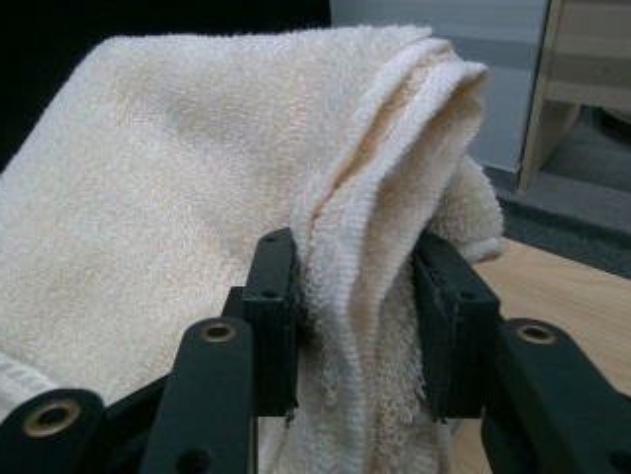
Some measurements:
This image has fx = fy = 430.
Tell me the distance from the viewpoint to pixel <282, 399>. I need it in millimeters. Digits only.
78

How far away from the viewer does pixel <357, 247> sit in millimeters? Digits only.
76

More than 1000mm between the camera and pixel <572, 127>? Answer yes or no.
yes

farther from camera: pixel <608, 318> or pixel <350, 97>?
pixel <608, 318>

Of pixel <557, 127> and pixel <383, 257>, which one is farther from the camera?
pixel <557, 127>

Next, the distance between pixel <282, 399> and pixel <383, 257>. I need it in millimeters. Digits only.
32

